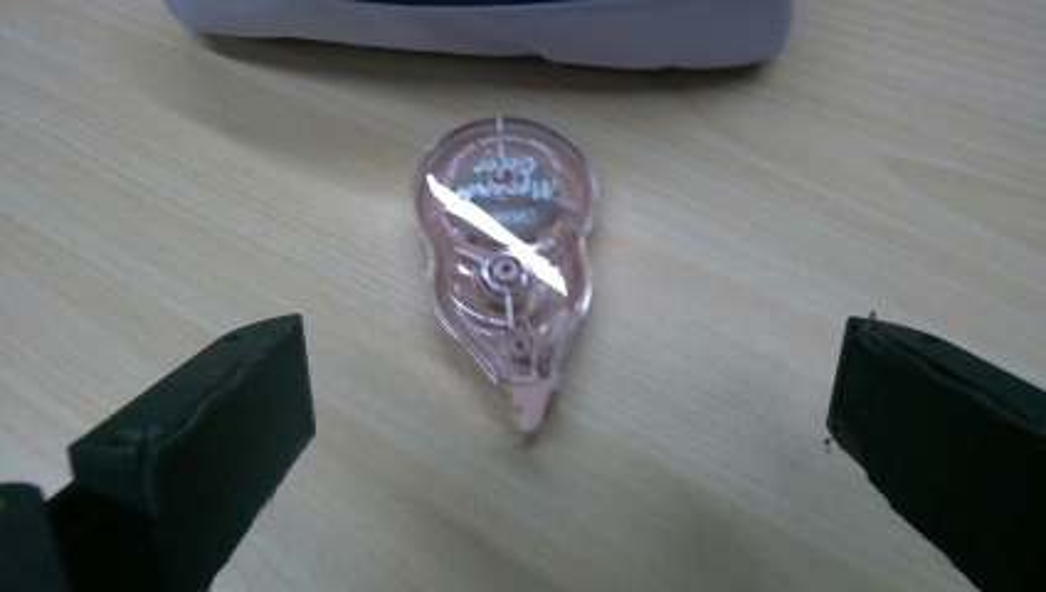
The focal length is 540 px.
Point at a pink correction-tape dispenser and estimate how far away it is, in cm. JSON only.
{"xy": [506, 181], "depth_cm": 16.4}
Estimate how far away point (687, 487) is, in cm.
13.3
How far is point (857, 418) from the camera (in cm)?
8.4
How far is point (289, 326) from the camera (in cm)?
8.2
